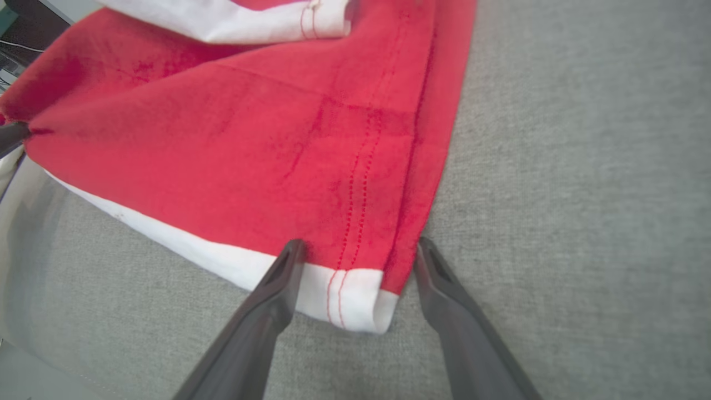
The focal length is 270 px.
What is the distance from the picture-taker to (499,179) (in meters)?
0.104
